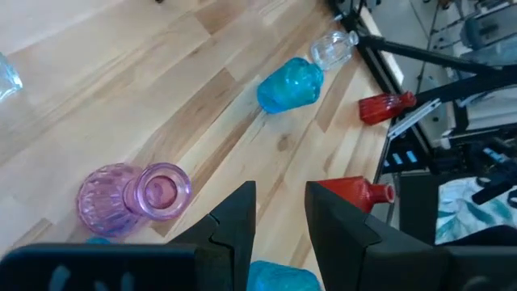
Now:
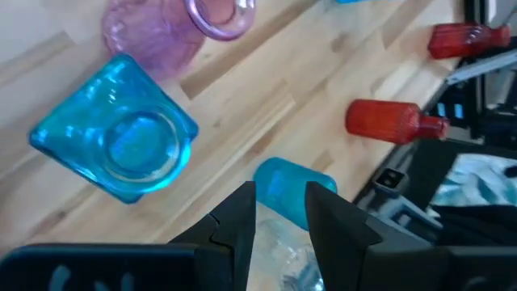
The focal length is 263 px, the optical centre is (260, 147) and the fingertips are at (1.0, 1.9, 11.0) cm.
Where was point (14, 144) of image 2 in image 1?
out of view
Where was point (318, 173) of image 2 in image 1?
[296, 269]
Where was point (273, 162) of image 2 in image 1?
[257, 265]
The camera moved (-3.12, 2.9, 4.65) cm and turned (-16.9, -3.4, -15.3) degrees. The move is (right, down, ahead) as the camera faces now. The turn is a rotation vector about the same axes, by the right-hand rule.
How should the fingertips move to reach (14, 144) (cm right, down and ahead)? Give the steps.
Match in image 1: out of view, so can't triangulate
Estimated depth: about 19.2 cm
Right of the camera: about -18.3 cm
Down from the camera: about -0.3 cm
From the fingertips = (right, down, depth) - fingertips = (-18.3, -0.3, 19.2) - (1.0, 1.9, 11.0) = (-19.3, -2.2, 8.2) cm
Is that point where the fingertips would close? no
